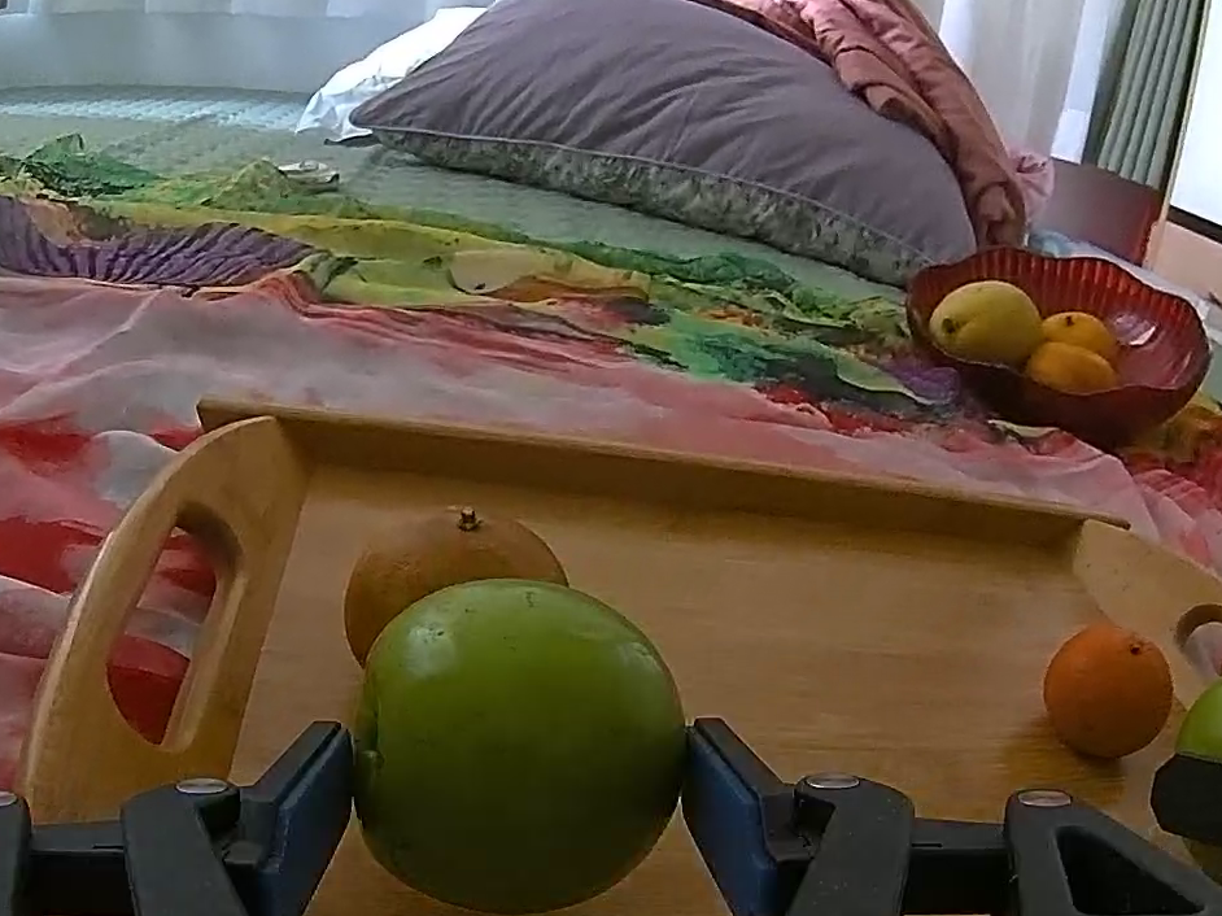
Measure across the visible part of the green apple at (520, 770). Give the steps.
Real span: about 5.2 cm
Opposite edges: (520, 579), (520, 915)
Span in the image = 915 - 579 = 336 px
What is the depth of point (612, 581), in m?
0.288
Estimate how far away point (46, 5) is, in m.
1.400
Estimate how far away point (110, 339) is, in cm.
38.5
